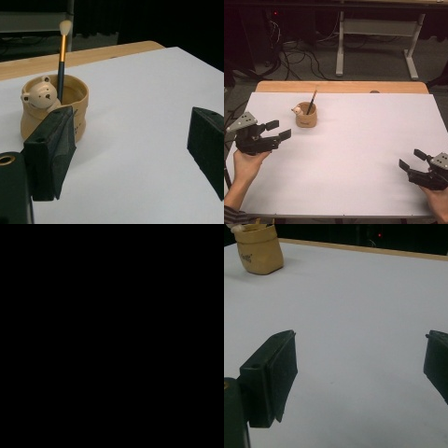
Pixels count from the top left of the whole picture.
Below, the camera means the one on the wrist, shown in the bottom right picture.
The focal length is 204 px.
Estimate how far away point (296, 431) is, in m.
0.14
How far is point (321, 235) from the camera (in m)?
1.36
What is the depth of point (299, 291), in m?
0.32
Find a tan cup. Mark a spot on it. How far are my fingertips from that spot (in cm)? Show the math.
Where the fingertips would meet: at (359, 347), depth ≈ 11.2 cm
Tan cup: at (259, 253), depth ≈ 36.1 cm
Ahead = object depth − fingertip depth = 36.1 − 11.2 = 24.9 cm
Right of the fingertips ≈ -15.7 cm
Down from the fingertips ≈ -15.4 cm
Distance = √(ahead² + right² + down²) = √(24.9² + (-15.7)² + (-15.4)²) = 33.2 cm
